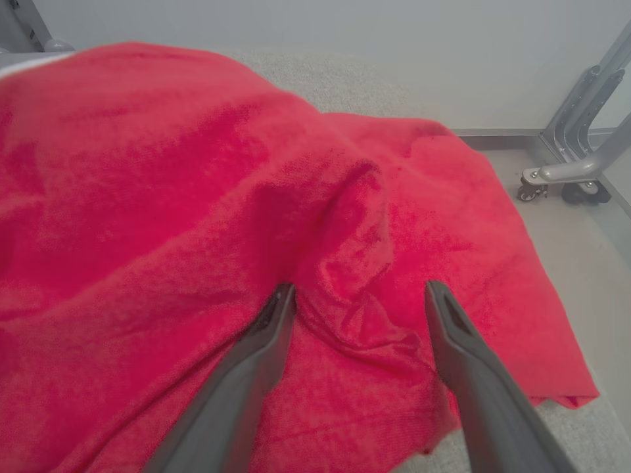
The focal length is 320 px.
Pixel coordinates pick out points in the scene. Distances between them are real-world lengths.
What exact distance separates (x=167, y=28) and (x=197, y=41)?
0.039 m

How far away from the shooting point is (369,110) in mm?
241

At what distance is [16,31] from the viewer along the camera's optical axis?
0.470 m

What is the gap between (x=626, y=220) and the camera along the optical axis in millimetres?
607

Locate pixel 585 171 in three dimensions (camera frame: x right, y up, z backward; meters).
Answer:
(0.563, 0.138, -0.619)

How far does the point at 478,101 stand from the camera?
66.1 cm

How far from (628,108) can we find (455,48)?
0.489 m

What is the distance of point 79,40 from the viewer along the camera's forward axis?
1.628 feet

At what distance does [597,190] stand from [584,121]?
0.566 ft

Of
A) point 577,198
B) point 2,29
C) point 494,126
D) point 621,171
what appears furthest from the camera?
point 494,126

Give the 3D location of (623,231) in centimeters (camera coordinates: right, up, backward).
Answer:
(63.6, 1.4, -59.3)

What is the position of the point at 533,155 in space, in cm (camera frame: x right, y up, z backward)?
(53.2, 20.1, -74.9)

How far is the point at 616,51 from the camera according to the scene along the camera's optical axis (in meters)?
0.598

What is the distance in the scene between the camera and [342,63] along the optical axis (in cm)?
28.4

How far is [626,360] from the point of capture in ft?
1.491

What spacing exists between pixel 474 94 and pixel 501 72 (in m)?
0.062

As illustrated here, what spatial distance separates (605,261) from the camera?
562mm

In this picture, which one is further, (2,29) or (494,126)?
(494,126)

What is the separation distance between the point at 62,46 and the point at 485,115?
743 millimetres

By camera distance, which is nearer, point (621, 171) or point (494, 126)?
point (621, 171)

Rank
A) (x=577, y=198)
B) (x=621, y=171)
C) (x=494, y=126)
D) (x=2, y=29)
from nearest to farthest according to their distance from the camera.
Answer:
(x=2, y=29) < (x=621, y=171) < (x=577, y=198) < (x=494, y=126)

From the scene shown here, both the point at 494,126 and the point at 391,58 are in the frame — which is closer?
the point at 391,58

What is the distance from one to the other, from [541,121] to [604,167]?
185 millimetres
